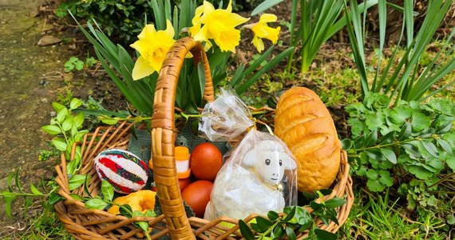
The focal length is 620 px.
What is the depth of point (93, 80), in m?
1.152
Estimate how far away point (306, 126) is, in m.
0.788
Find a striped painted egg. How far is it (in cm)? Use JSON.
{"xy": [121, 170], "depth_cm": 77.7}
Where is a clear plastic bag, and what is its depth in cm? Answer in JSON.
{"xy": [254, 178], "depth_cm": 75.0}
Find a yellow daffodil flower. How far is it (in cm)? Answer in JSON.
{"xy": [152, 50], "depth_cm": 74.5}
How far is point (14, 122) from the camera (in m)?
1.046
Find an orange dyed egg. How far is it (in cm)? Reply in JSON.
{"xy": [198, 196], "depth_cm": 77.9}
